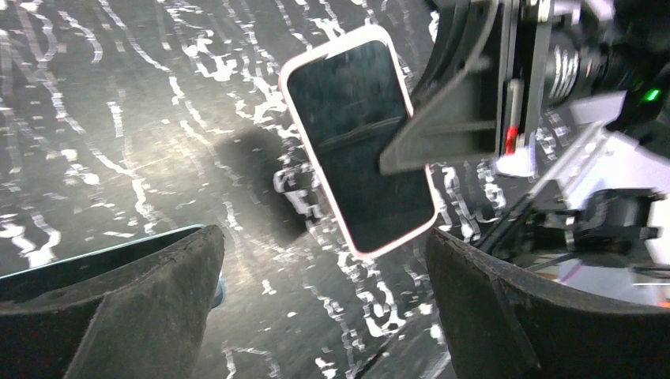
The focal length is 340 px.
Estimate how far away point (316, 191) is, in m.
0.336
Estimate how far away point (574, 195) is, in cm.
57.0
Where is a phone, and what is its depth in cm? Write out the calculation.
Position in the image: (356, 142)
Opposite edges: (327, 43), (408, 240)
Span in pixels = √((408 - 327)² + (240 - 43)²) = 213 px
Real span ≈ 14.8 cm
Distance from the camera = focal length · real span / span in pixels = 340 · 14.8 / 213 = 23.6 cm
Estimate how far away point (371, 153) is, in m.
0.229
